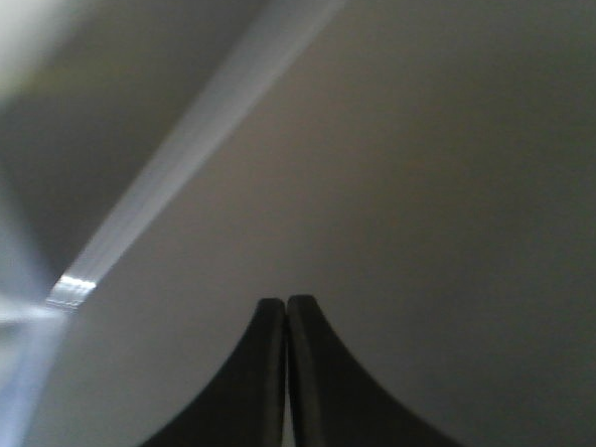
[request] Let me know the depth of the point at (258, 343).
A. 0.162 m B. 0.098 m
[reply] B
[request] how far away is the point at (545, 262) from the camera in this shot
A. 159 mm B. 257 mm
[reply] B
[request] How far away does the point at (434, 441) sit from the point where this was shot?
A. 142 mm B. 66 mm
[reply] B
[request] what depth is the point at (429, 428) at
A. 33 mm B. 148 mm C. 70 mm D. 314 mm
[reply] C
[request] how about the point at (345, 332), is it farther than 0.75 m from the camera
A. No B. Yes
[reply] A
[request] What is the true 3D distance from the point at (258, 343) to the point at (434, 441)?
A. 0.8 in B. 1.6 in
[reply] B
